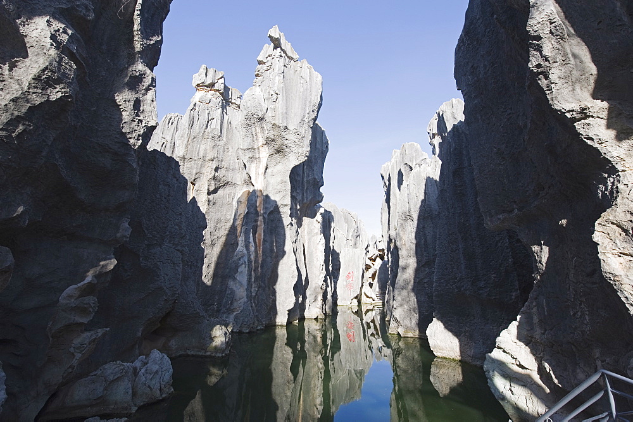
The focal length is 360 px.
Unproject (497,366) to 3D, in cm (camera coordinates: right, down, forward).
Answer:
(314, 269, 617)

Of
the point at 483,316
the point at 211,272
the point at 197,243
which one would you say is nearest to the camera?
the point at 483,316

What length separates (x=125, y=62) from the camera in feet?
20.5

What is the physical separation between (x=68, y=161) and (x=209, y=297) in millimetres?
9610

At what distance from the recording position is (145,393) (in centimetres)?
615

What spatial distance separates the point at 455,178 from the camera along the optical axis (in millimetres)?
10188

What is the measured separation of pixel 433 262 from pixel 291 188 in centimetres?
825

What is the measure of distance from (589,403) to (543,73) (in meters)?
3.61

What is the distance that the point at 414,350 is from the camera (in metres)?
11.0

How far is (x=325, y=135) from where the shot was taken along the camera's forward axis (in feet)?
74.1

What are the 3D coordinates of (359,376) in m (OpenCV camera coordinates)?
(1.08, 4.20, 9.02)

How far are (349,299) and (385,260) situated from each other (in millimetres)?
4086

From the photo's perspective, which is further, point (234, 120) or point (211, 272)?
point (234, 120)

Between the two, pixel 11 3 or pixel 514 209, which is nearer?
pixel 11 3

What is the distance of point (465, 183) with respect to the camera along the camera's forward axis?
9.93 meters

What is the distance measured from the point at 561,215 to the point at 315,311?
15303mm

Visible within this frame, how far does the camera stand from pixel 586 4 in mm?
3967

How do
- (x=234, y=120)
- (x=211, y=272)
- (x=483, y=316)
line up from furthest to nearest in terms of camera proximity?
(x=234, y=120) → (x=211, y=272) → (x=483, y=316)

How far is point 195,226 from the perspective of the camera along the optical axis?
10.7 m

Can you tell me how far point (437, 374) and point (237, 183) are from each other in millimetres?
11514

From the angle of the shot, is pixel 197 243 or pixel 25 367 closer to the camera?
pixel 25 367

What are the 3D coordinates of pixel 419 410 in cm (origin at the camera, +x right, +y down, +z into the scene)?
(187, 362, 646)

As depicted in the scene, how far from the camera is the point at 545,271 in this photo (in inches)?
217
